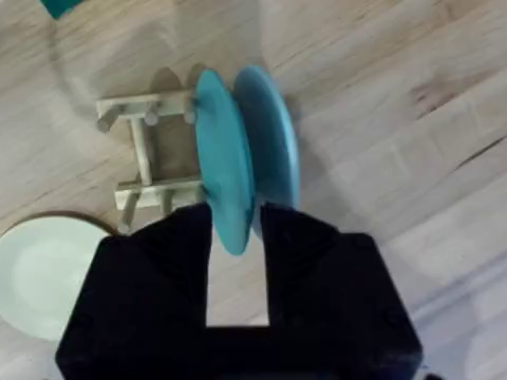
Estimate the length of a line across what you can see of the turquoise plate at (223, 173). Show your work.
Physical size ≈ 10.9 cm
Edge pixels: (210, 69), (239, 255)
Apparent size = √((239 − 210)² + (255 − 69)²) = 188 px
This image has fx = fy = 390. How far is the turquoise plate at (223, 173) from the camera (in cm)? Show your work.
Distance from the camera = focal length × physical size / apparent size = 390 × 10.9 / 188 = 22.6 cm
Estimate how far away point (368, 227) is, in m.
0.34
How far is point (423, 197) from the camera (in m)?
0.34
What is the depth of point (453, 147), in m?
0.33
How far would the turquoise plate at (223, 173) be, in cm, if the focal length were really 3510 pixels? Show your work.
Distance from the camera = focal length × physical size / apparent size = 3510 × 10.9 / 188 = 203.5 cm
